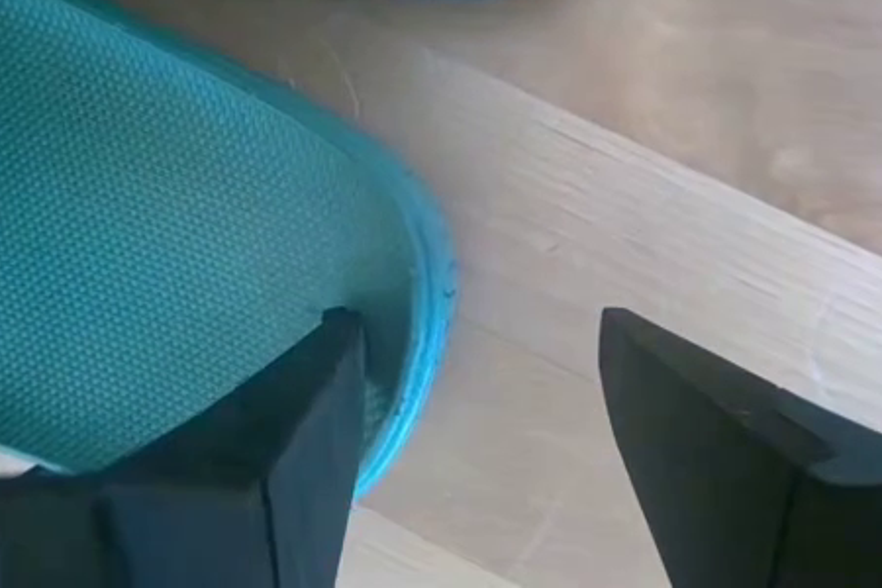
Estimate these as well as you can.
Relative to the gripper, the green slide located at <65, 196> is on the left.
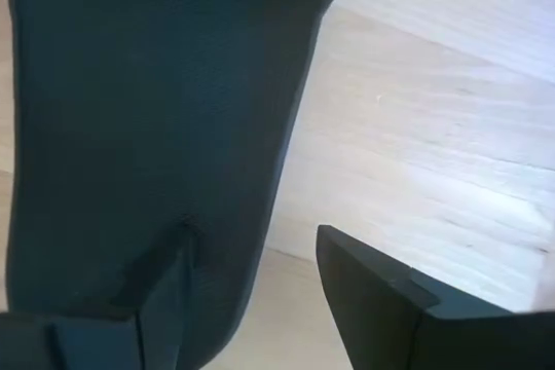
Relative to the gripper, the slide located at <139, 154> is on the left.
